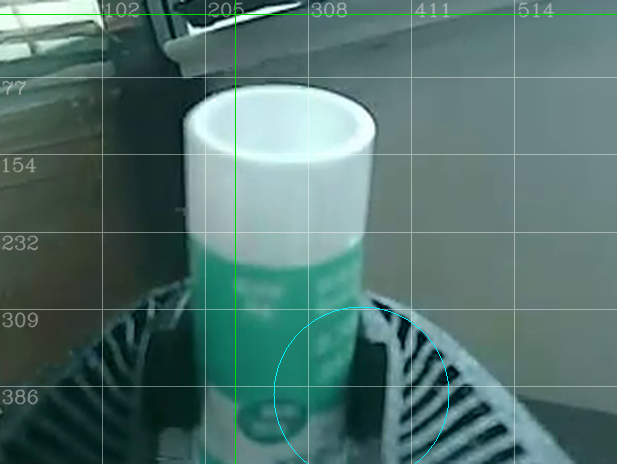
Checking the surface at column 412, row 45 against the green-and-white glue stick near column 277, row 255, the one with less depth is the green-and-white glue stick near column 277, row 255.
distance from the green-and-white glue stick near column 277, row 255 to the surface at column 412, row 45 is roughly 0.447 m
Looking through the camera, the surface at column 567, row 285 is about 0.515 m away.
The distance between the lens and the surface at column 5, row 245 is 0.659 m.
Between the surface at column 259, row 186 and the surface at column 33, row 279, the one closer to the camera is the surface at column 259, row 186.
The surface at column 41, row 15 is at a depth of 0.685 m.
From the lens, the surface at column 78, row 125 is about 0.693 m away.
